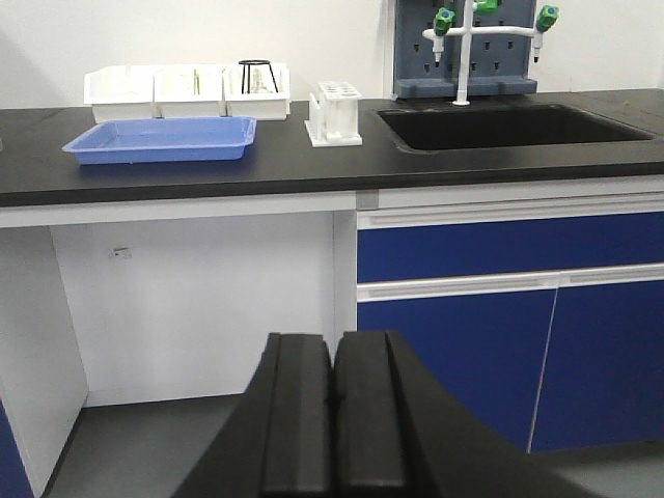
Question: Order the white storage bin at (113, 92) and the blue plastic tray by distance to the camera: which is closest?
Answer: blue plastic tray

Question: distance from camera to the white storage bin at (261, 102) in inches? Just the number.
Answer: 48.5

